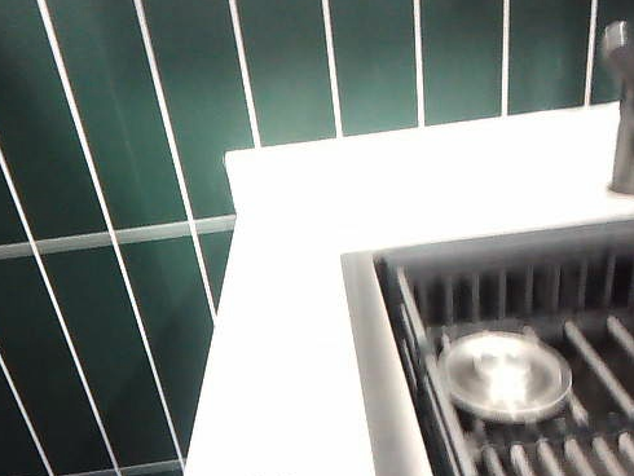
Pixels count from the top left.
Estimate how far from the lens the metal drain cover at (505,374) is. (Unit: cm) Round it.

38 centimeters.

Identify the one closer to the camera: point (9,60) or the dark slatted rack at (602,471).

The dark slatted rack at (602,471).

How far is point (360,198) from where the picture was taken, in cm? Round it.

56 centimeters.

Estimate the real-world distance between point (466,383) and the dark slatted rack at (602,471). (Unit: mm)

93 millimeters.

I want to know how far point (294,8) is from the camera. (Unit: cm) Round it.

51 centimeters.

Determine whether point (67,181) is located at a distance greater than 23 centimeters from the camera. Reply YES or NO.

YES.

